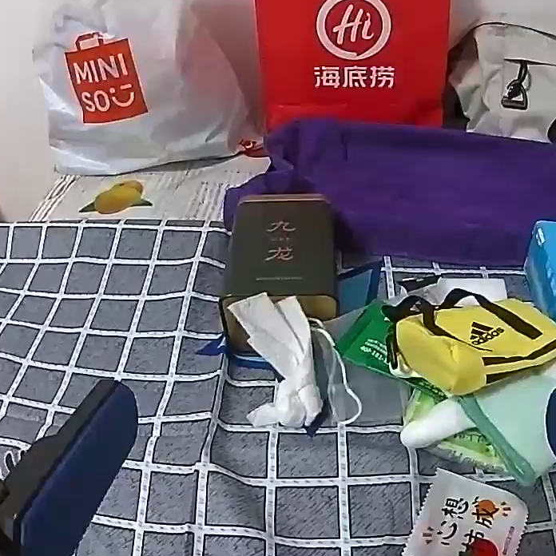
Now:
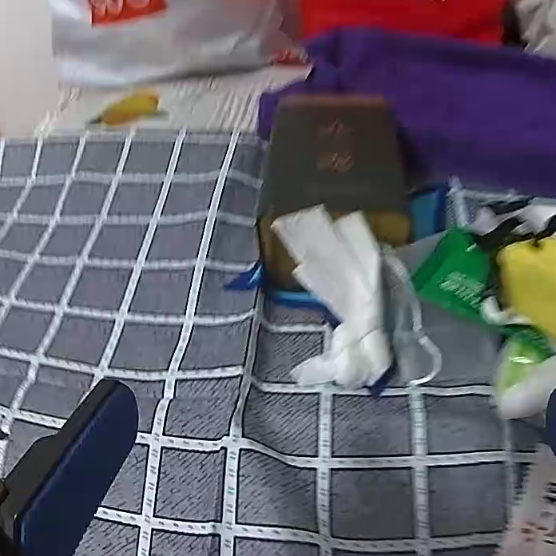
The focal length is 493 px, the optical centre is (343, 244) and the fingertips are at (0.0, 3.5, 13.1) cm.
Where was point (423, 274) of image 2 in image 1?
[346, 340]
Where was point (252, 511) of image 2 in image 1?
[217, 515]
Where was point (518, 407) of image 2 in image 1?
[414, 440]
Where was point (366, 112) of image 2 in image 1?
[308, 207]
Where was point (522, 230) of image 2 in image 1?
[422, 304]
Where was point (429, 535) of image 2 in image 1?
[349, 536]
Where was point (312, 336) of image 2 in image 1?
[265, 389]
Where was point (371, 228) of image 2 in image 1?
[303, 308]
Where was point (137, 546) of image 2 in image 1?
[133, 544]
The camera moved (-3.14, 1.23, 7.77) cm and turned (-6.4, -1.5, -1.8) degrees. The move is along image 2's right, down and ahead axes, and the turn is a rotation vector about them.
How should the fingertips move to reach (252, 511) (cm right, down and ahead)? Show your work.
Match in image 1: (217, 515)
Lens distortion: too large to triangulate
Estimated depth ≈ 18.0 cm
Right of the camera ≈ -3.8 cm
Down from the camera ≈ 11.1 cm
Offset = (right, down, depth) − fingertips = (-3.8, 11.1, 18.0) − (0.0, 3.5, 13.1) = (-3.8, 7.6, 4.9) cm
Between the fingers? no
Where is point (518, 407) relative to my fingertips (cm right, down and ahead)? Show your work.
Match in image 1: (414, 440)
Lens distortion: too large to triangulate
Estimated depth ≈ 19.4 cm
Right of the camera ≈ 7.5 cm
Down from the camera ≈ 7.0 cm
Offset = (right, down, depth) − fingertips = (7.5, 7.0, 19.4) − (0.0, 3.5, 13.1) = (7.5, 3.5, 6.3) cm
Between the fingers? no
